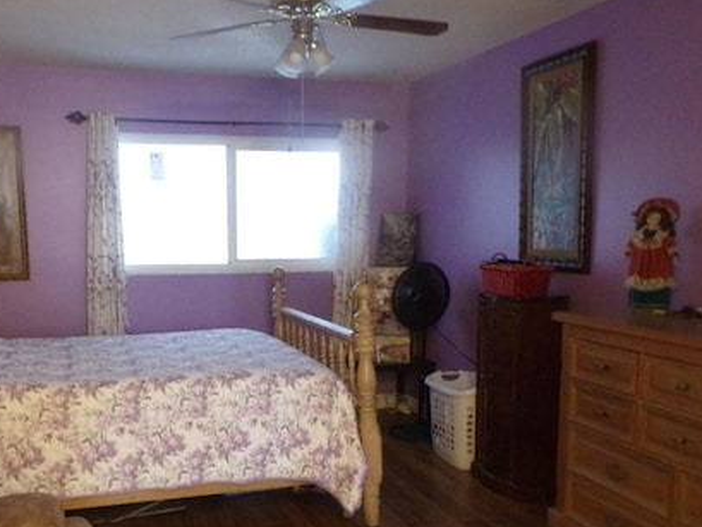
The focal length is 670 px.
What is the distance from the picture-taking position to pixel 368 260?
5.00 m

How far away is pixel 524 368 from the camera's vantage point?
3.34m

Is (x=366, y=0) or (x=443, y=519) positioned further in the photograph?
(x=443, y=519)

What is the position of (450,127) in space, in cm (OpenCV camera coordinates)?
(65, -90, 468)

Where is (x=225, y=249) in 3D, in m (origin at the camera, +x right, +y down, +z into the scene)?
(-0.90, -0.10, 4.78)

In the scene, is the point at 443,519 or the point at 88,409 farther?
the point at 443,519

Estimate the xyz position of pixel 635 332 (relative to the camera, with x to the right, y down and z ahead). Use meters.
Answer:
(0.98, 0.25, 2.47)

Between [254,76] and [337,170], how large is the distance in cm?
88

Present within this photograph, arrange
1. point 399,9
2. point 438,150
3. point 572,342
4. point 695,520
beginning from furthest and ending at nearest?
1. point 438,150
2. point 399,9
3. point 572,342
4. point 695,520

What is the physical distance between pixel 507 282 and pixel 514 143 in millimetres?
1041

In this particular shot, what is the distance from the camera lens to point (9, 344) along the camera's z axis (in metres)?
3.42

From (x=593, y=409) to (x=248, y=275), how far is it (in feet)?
9.01

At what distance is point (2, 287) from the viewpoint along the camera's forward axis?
4.19 metres

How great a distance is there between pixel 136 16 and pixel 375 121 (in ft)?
7.12

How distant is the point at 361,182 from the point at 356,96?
2.12 ft

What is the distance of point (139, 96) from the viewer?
448cm

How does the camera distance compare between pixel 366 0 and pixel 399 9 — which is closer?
pixel 366 0

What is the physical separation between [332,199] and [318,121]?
0.57m

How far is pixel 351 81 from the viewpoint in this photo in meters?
4.99

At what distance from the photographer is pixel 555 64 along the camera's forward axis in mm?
3674

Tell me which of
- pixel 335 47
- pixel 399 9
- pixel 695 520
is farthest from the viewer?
pixel 335 47

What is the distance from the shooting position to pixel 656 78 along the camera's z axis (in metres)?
3.13

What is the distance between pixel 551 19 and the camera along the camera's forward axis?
12.0 feet
